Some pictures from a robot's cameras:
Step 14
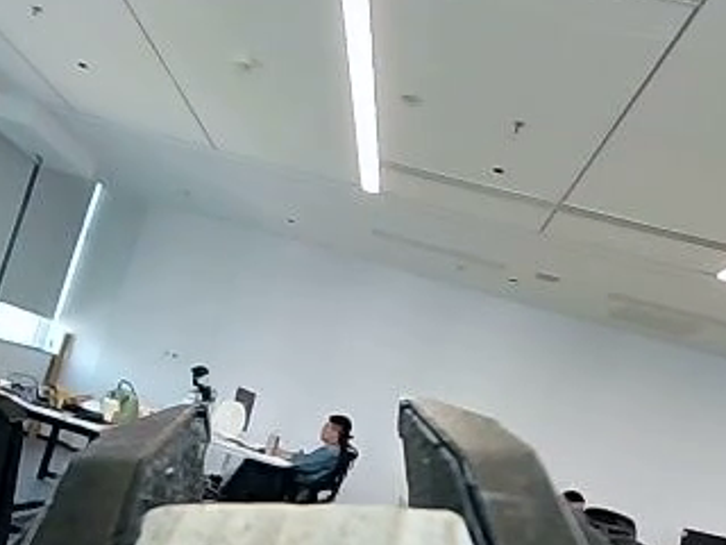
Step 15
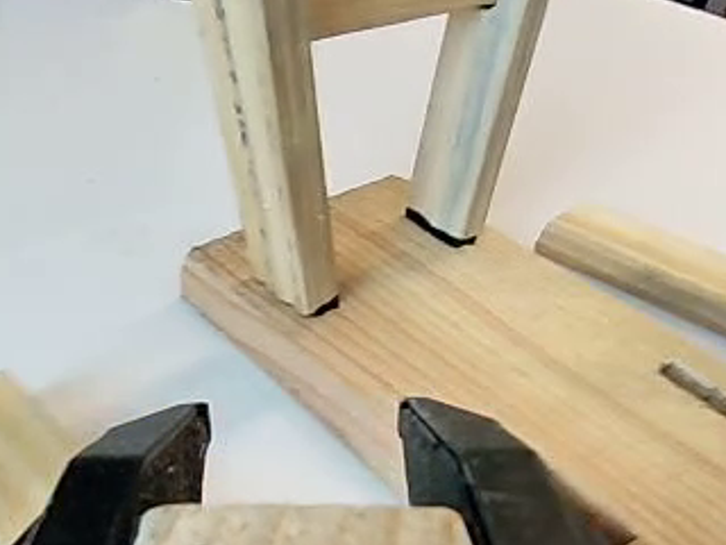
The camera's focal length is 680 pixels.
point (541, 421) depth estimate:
23.7 cm
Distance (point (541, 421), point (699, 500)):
5.1 cm
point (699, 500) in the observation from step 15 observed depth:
21.8 cm
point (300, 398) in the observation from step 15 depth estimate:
25.5 cm
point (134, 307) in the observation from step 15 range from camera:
29.3 cm
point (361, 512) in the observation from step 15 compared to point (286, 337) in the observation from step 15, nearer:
point (361, 512) in the observation from step 15
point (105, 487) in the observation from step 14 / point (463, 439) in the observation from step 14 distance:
3.9 cm
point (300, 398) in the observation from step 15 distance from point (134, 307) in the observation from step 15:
9.2 cm
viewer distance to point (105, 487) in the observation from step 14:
6.5 cm
